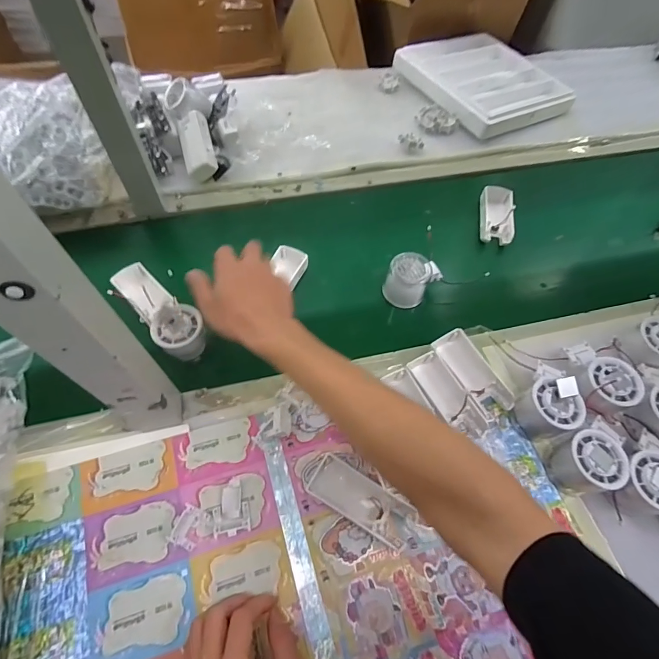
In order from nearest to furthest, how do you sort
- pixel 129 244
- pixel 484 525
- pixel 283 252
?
1. pixel 484 525
2. pixel 283 252
3. pixel 129 244

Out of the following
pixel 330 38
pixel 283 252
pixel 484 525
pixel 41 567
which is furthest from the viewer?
pixel 330 38

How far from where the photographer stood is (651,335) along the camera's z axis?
0.472m

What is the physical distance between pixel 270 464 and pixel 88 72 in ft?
1.529

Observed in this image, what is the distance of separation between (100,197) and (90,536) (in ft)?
1.391

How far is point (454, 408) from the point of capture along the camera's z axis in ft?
1.525

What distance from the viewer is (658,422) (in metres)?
0.428

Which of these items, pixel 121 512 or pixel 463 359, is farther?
pixel 463 359

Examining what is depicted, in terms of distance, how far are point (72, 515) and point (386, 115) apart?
777 mm

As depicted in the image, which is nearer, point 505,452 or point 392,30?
point 505,452

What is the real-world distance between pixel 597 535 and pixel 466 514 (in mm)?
250

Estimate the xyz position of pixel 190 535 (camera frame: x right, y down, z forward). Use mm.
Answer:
(-136, 201, 387)

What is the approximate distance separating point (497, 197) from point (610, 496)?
47.0 centimetres

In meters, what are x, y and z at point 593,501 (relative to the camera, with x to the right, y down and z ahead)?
(0.280, 0.183, 0.422)

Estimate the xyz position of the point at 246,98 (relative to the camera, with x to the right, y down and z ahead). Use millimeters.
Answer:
(-151, -419, 720)

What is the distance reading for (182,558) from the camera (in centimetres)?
38.0

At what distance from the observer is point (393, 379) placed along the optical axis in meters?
0.472

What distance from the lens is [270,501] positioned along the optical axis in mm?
411

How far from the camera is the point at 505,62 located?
2.671ft

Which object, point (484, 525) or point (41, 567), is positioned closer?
point (484, 525)

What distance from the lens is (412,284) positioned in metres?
0.533

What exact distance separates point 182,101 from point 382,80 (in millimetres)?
393

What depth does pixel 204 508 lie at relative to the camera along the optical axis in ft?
1.313
